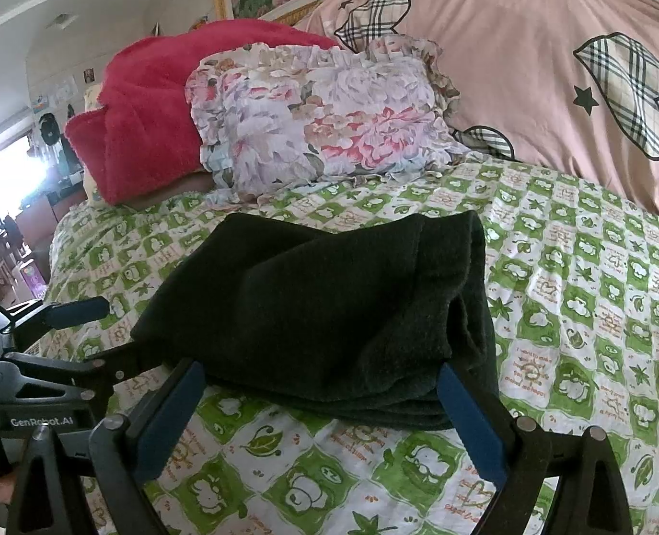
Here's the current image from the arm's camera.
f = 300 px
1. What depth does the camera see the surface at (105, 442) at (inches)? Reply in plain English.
Somewhere near 2.0 in.
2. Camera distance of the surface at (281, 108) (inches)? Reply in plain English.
Its depth is about 16.0 in.
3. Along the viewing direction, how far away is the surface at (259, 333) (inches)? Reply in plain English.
Maybe 6.4 in.
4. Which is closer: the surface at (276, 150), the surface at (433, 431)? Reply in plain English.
The surface at (433, 431) is closer to the camera.
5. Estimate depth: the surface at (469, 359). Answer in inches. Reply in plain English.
I'd estimate 4.9 in.
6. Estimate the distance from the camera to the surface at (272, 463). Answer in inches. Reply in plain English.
Depth: 5.6 in.
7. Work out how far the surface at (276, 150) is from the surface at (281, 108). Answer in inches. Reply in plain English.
About 2.8 in apart.
